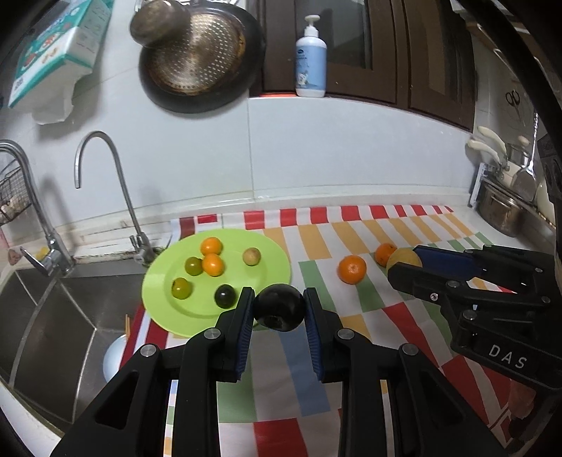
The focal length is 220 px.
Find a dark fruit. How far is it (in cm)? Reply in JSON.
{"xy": [279, 311], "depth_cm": 10.7}
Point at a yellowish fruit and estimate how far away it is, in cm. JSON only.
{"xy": [404, 258], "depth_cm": 13.1}
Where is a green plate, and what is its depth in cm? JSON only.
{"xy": [165, 302], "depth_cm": 25.0}
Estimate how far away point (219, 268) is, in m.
0.296
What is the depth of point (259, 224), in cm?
42.6
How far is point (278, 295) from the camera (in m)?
0.111
